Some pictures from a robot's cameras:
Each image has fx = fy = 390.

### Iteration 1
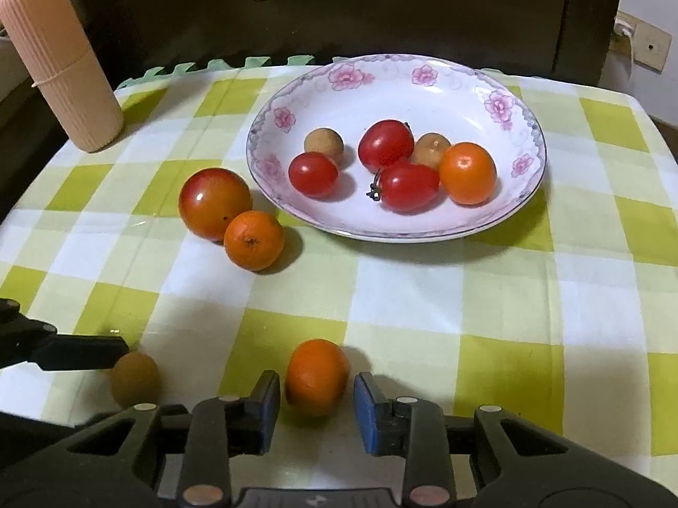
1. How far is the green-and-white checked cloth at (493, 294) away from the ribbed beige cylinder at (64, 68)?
About 13.9 inches

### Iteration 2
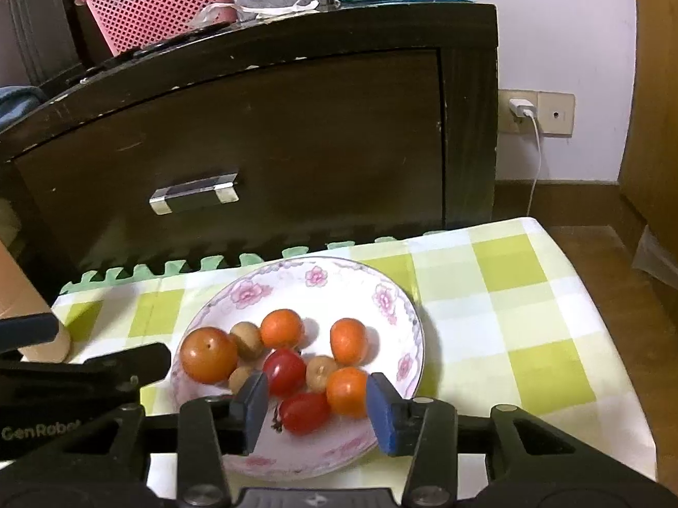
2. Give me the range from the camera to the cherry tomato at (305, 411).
About 9.2 inches
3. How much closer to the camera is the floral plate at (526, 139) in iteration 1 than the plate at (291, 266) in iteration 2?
4.9 inches
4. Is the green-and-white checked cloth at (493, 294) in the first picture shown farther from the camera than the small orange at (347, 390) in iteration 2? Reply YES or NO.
NO
